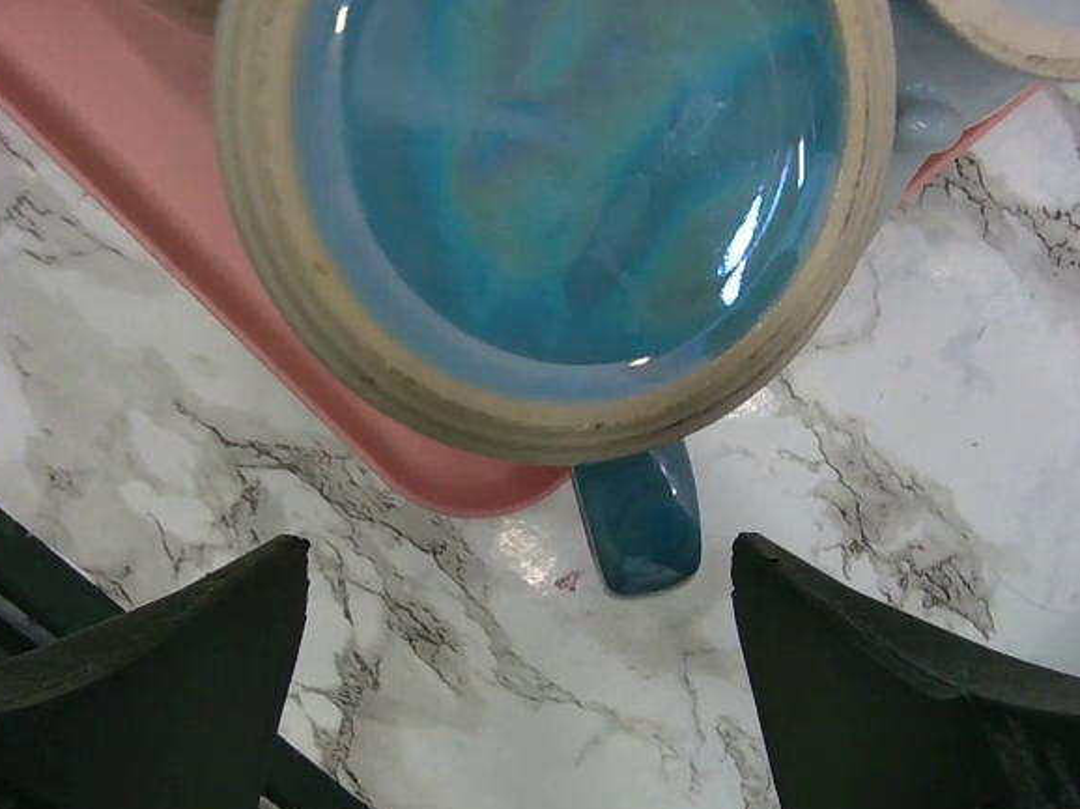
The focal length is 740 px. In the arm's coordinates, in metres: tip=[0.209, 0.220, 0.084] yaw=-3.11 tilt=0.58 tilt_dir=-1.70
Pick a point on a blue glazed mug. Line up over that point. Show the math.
Blue glazed mug: pixel (555, 225)
Spot straight below the gripper: (500, 450)
Gap right in the image ~ 0.003 m
Gap up in the image ~ 0.063 m
Image right, in the arm's axes = (cos(yaw), sin(yaw)) = (cos(-3.11), sin(-3.11)) = (-1.000, -0.032)
Image up, in the arm's axes = (-sin(yaw), cos(yaw)) = (0.032, -1.000)
Move = gap right * image right + gap up * image up = 0.003 * (-1.000, -0.032) + 0.063 * (0.032, -1.000) = (-0.001, -0.063) m
Goal = tip + move = (0.209, 0.220) + (-0.001, -0.063) = (0.208, 0.157) m
Distance to move = sqrt((-0.001)**2 + (-0.063)**2) = 0.063 m
Lined up before the move (within 0.02 m)? 0.063 >= 0.02, so no
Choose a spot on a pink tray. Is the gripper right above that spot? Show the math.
Pink tray: pixel (107, 79)
Spot straight below the gripper: (500, 450)
Gap right in the image ~ -0.092 m
Gap up in the image ~ 0.098 m
Image right, in the arm's axes = (cos(yaw), sin(yaw)) = (cos(-3.11), sin(-3.11)) = (-1.000, -0.032)
Image up, in the arm's axes = (-sin(yaw), cos(yaw)) = (0.032, -1.000)
Move = gap right * image right + gap up * image up = -0.092 * (-1.000, -0.032) + 0.098 * (0.032, -1.000) = (0.095, -0.095) m
Goal = tip + move = (0.209, 0.220) + (0.095, -0.095) = (0.304, 0.125) m
Distance to move = sqrt(0.095**2 + (-0.095)**2) = 0.134 m
Lined up (within 0.02 m)? 0.134 >= 0.02, so no
